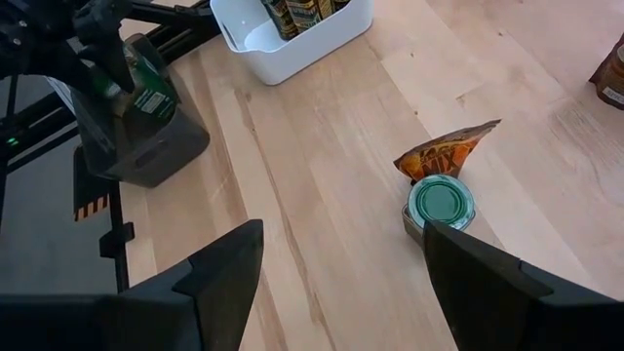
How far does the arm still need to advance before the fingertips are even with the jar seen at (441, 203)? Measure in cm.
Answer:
10.8 centimetres
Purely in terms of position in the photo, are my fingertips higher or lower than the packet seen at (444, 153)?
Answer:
lower
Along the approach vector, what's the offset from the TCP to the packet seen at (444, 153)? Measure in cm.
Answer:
17.4 centimetres
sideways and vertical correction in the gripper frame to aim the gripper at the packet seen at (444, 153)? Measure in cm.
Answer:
10.5 centimetres right, 2.4 centimetres down
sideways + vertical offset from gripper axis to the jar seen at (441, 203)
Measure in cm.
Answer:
8.0 centimetres right, 4.1 centimetres down
